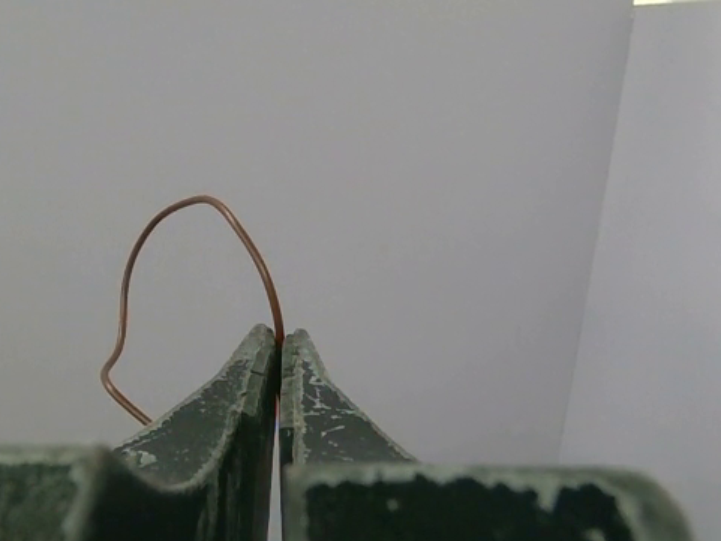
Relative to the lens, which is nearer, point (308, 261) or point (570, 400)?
point (308, 261)

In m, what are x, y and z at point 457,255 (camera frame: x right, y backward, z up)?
(0.118, -0.812, 0.019)

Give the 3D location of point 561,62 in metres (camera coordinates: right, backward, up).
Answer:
(0.247, -0.820, 0.259)

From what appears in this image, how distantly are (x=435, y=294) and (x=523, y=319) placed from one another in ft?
0.516

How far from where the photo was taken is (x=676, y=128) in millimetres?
805

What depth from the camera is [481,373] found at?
88.1 cm

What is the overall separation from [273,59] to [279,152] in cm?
9.3

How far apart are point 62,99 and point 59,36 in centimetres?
5.4

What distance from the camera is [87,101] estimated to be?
1.864ft

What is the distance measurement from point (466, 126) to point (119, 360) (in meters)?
0.472

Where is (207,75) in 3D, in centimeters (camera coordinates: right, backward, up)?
(-14.9, -61.6, 18.9)

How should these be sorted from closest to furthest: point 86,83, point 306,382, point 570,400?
point 306,382, point 86,83, point 570,400

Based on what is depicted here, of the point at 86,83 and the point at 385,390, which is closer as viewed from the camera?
the point at 86,83

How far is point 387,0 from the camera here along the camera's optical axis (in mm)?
689

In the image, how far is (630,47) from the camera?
0.852 meters

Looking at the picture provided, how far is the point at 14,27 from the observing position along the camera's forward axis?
20.81 inches

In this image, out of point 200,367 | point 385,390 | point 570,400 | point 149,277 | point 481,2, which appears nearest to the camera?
point 149,277

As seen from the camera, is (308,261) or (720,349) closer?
(308,261)

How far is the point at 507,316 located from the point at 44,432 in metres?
0.578

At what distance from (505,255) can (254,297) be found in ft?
1.117

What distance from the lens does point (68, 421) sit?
615 millimetres

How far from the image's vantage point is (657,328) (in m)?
0.852

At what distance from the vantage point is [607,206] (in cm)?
89.8
